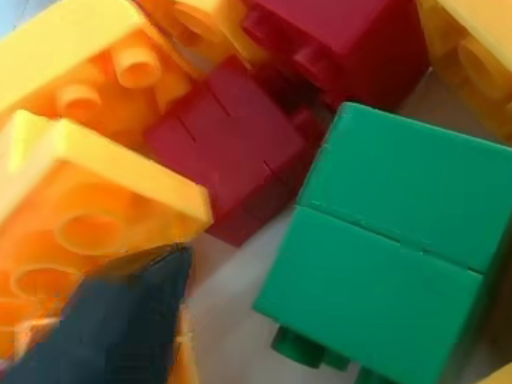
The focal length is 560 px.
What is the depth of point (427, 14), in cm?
9.6
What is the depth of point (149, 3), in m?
0.112
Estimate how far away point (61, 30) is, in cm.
10.8
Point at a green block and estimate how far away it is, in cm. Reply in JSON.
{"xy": [437, 190], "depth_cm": 8.4}
